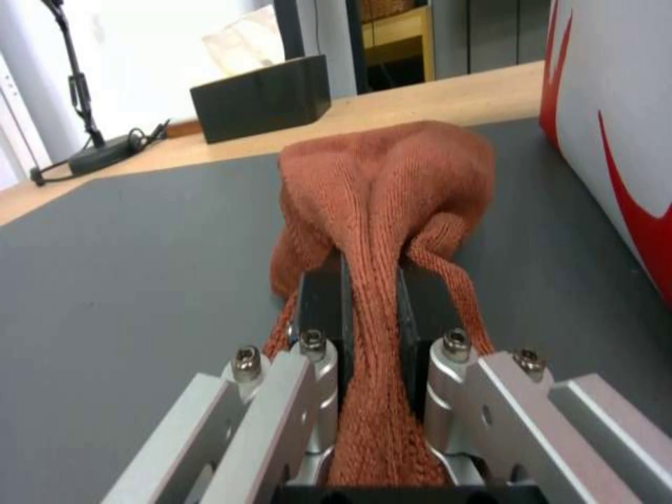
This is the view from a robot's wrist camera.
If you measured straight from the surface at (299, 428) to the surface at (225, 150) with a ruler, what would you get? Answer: Approx. 58.3 cm.
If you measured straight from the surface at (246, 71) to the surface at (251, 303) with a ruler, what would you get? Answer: Approx. 49.8 cm.
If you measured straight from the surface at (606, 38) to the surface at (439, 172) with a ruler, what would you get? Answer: Approx. 11.2 cm.
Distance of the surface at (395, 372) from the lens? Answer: Approx. 10.1 cm.
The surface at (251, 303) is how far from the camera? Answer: Approx. 24.0 cm.
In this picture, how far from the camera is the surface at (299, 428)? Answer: Approx. 7.5 cm.
